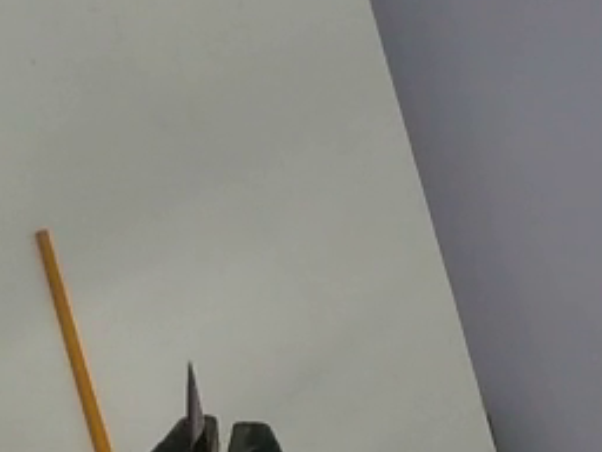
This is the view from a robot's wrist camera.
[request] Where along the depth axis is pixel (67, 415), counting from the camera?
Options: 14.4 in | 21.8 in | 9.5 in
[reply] 14.4 in
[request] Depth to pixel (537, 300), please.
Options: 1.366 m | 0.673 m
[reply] 0.673 m
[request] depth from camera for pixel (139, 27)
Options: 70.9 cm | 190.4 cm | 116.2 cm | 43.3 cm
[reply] 43.3 cm
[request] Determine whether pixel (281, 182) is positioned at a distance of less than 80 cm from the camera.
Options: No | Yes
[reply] Yes
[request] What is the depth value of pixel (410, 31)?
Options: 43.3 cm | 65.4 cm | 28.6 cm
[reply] 65.4 cm
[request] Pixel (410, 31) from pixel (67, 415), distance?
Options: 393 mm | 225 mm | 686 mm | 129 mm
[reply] 393 mm
